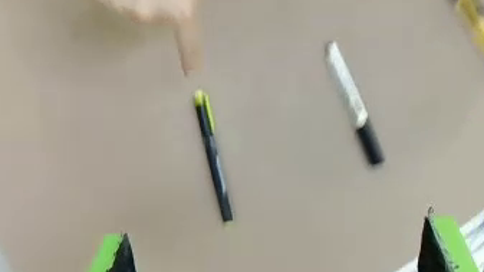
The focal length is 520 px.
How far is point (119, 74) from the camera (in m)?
0.50
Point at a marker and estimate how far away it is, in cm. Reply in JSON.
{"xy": [351, 97], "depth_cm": 52.9}
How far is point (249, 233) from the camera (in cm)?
50.5
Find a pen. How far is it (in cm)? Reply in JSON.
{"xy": [201, 101], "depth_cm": 50.2}
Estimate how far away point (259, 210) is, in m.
0.51
